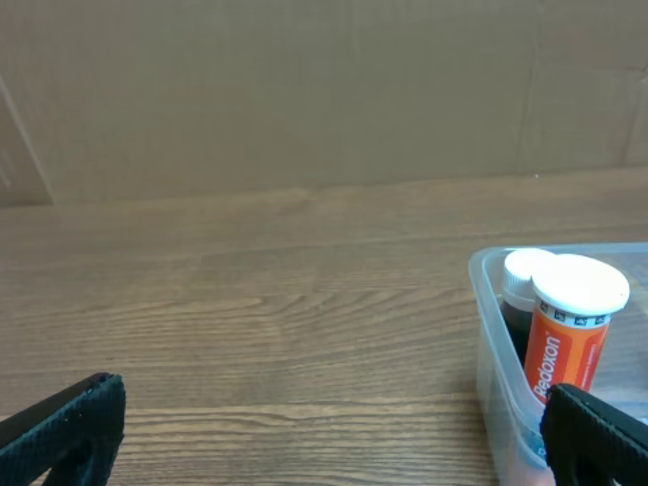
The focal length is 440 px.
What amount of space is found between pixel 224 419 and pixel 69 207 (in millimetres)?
486

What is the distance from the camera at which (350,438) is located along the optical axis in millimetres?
272

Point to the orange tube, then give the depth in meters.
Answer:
[570, 336], 0.166 meters

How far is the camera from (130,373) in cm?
33.8

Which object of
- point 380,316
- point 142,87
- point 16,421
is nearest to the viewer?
point 16,421

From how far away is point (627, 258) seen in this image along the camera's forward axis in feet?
0.83

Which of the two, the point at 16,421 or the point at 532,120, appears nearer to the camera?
the point at 16,421

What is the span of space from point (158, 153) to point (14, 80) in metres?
0.19

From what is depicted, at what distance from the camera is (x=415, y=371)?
0.31m

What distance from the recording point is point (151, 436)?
0.938ft

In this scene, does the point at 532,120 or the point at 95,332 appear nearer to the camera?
the point at 95,332

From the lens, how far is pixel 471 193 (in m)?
0.56

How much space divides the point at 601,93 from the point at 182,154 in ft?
1.81

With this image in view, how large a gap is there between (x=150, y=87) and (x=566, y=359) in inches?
21.74

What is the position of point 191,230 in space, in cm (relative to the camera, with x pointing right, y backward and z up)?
(-16.2, -54.0, 1.6)

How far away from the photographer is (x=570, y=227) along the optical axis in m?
0.47

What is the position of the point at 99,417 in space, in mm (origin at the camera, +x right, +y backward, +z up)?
(-44, -86, -34)

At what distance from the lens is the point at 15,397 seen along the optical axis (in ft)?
1.07
